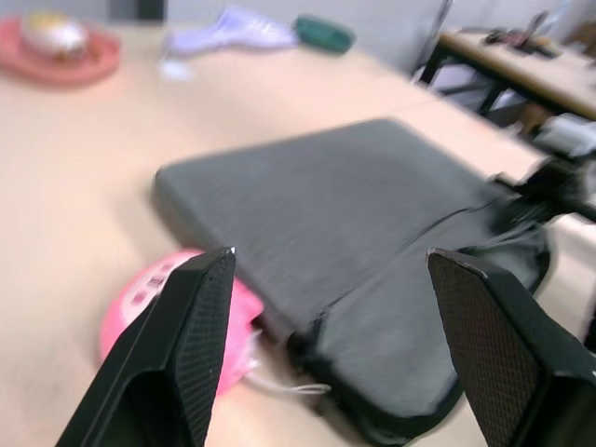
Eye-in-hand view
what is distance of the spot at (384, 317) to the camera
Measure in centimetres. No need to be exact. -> 24 cm
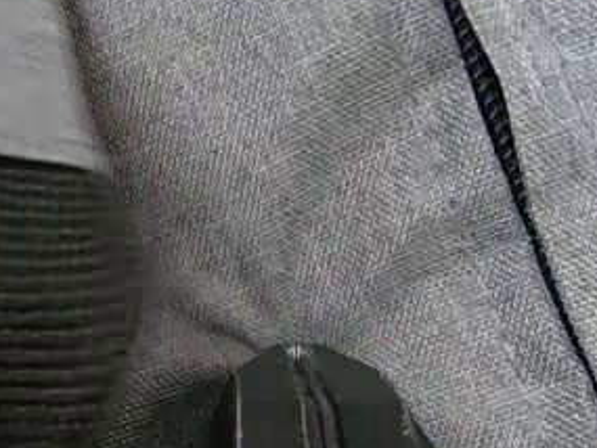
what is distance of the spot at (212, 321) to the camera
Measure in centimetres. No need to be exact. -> 10 cm
